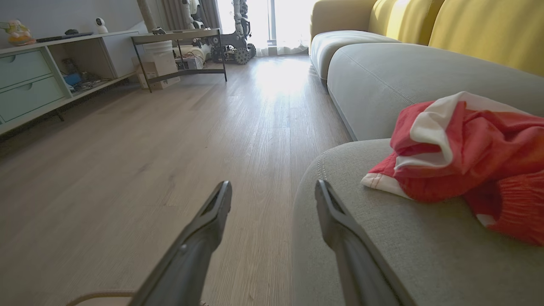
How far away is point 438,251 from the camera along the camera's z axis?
6.74 inches

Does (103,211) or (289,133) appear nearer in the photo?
(103,211)

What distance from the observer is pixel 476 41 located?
0.896 m

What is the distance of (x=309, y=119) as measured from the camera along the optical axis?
1.267 meters

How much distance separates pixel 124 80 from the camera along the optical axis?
2297 millimetres

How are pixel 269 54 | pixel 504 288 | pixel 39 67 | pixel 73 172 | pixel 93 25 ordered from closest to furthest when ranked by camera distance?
pixel 504 288 < pixel 73 172 < pixel 39 67 < pixel 93 25 < pixel 269 54

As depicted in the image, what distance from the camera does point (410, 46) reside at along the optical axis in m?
1.059

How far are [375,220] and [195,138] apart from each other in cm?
108.1

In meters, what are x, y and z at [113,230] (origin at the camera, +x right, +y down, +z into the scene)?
(-0.503, 0.246, 0.666)

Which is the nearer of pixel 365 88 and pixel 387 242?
pixel 387 242

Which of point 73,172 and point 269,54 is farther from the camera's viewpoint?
point 269,54

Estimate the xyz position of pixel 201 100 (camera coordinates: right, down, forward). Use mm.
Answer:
(-563, -424, 1701)

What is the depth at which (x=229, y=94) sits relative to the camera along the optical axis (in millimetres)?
1797

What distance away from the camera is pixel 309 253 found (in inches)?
9.87

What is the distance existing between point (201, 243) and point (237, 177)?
0.786m

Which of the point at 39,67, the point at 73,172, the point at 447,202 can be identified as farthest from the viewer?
the point at 39,67

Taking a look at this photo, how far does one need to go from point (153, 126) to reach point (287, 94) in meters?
0.997

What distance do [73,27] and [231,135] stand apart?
186.9 cm

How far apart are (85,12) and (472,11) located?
284.5cm

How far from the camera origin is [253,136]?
1.133 meters

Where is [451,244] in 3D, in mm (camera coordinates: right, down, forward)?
(151, 76, 173)

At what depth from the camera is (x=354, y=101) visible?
85.8 cm

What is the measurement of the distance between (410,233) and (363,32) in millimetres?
2008
